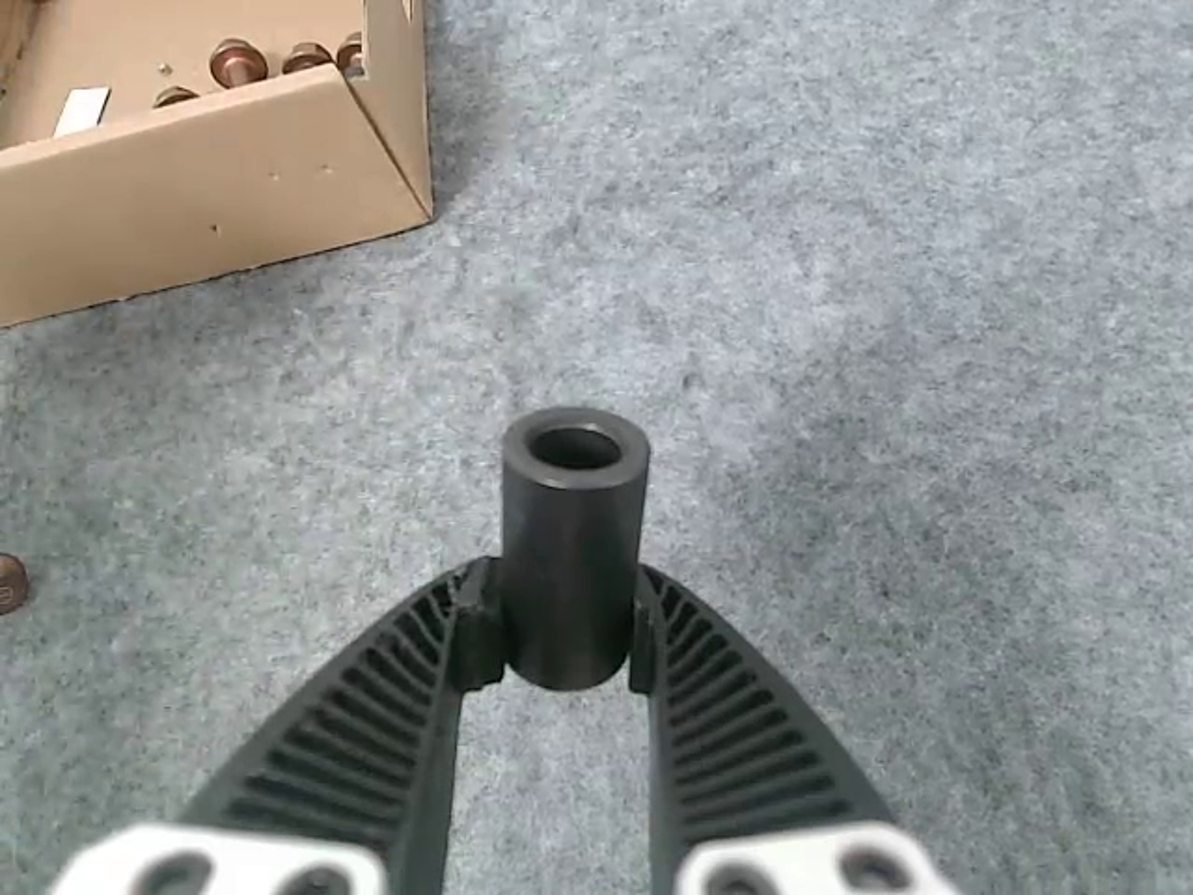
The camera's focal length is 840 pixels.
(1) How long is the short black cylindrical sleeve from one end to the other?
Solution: 1.7 inches
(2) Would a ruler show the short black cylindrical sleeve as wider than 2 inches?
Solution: no
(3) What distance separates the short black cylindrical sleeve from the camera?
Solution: 4.4 inches
